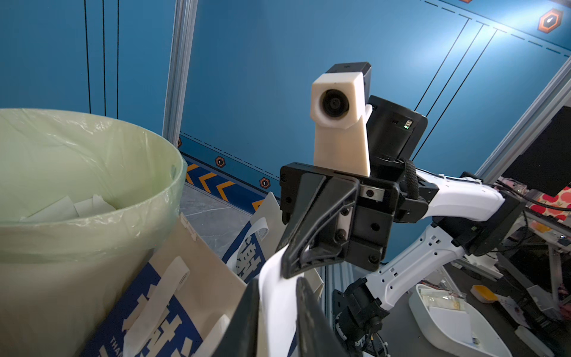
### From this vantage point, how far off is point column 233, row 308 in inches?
8.8 inches

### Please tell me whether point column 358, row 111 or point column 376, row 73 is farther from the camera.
Point column 376, row 73

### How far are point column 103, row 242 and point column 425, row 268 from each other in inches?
20.7 inches

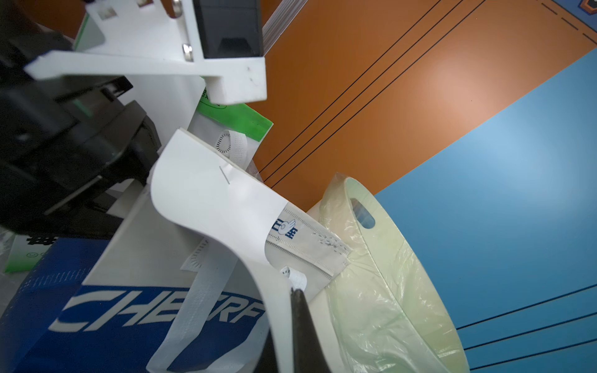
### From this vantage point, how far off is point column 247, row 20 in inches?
3.9 inches

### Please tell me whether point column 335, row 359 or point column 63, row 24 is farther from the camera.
Point column 63, row 24

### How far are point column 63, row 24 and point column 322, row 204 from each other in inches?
27.1 inches

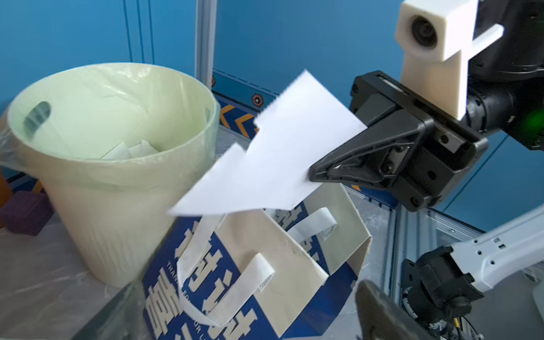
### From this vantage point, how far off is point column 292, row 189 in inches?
7.7 inches

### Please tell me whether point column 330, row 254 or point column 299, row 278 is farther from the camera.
Point column 330, row 254

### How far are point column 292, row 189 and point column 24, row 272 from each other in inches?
21.1 inches

